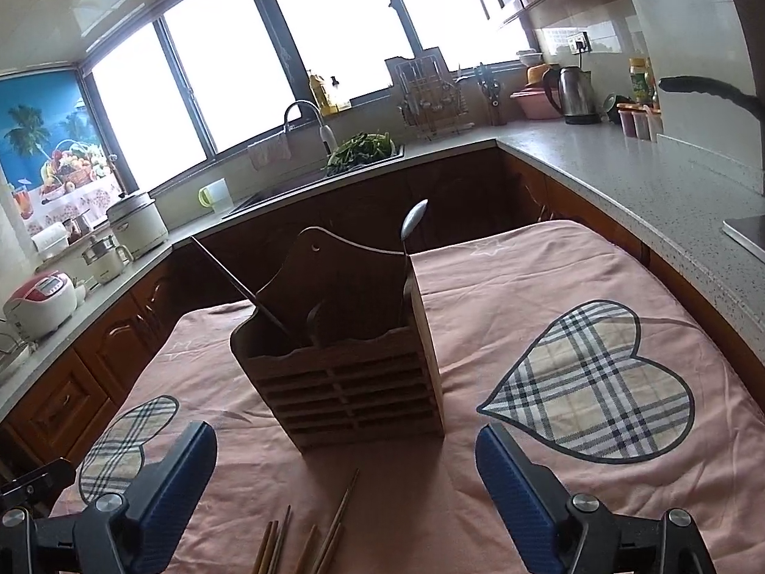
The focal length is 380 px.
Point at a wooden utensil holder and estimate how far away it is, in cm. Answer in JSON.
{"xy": [360, 377], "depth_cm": 28.5}
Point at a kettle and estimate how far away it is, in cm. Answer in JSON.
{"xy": [578, 106], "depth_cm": 99.5}
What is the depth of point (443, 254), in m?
0.596
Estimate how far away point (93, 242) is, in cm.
141.7
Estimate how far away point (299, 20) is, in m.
1.561
